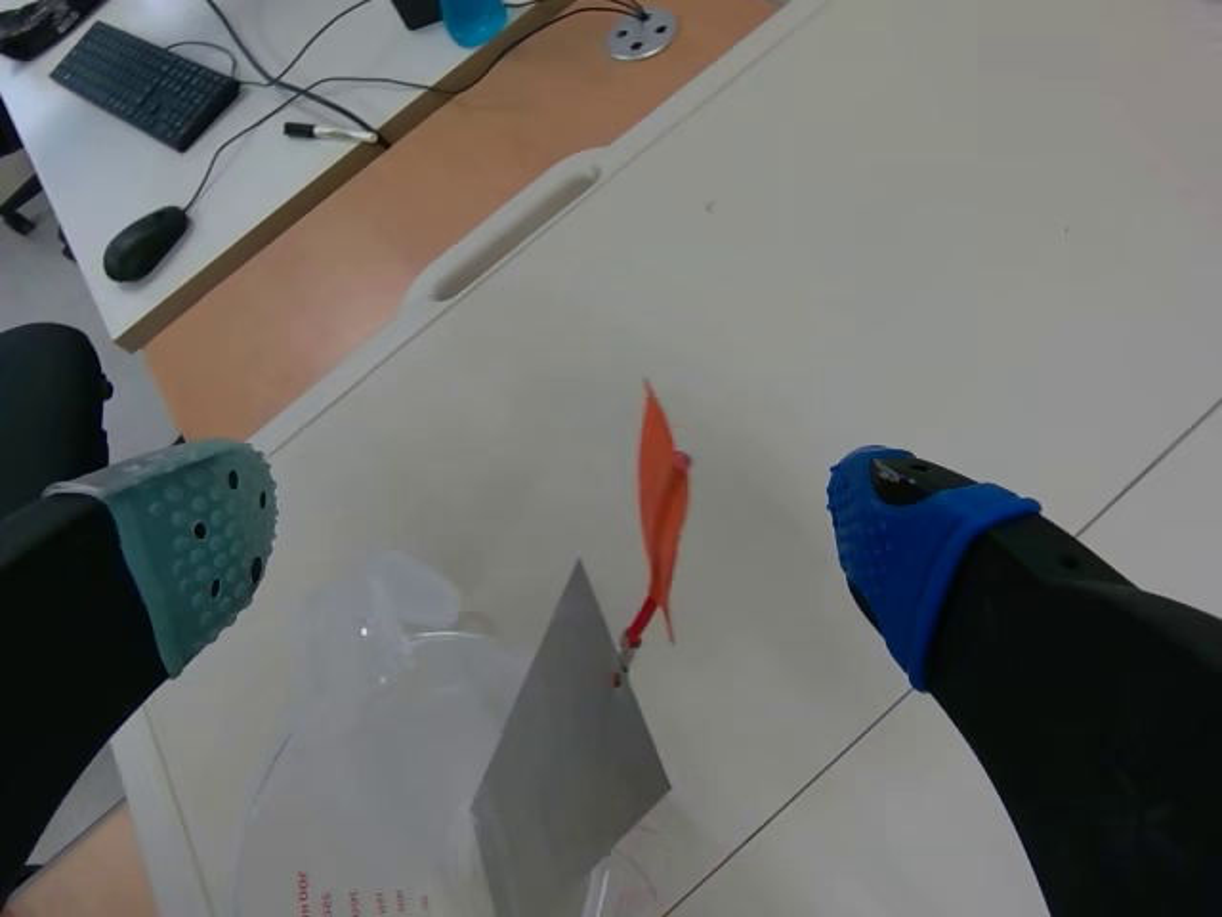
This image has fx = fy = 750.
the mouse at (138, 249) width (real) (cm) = 5
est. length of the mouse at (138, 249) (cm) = 10
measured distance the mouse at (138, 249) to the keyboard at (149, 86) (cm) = 32
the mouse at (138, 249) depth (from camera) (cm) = 79
